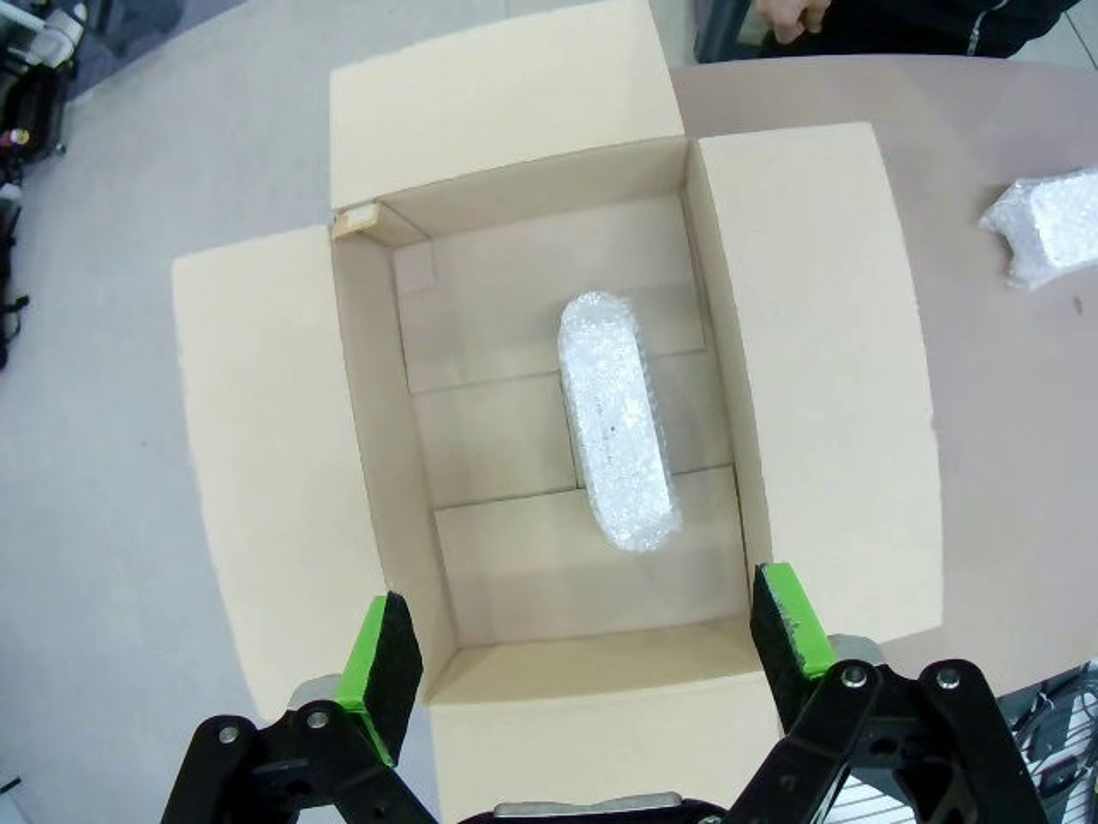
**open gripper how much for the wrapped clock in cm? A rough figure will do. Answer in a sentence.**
The true width of the wrapped clock is 5 centimeters.

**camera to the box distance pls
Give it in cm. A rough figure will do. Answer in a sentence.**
The box has a depth from the camera of 39 centimeters.

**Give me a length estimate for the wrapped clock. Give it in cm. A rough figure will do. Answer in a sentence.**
In the real world, the longest dimension of the wrapped clock is about 18 centimeters.

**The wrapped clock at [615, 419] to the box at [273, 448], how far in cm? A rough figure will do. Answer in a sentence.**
Measured point to point, the wrapped clock and the box are 23 centimeters apart.

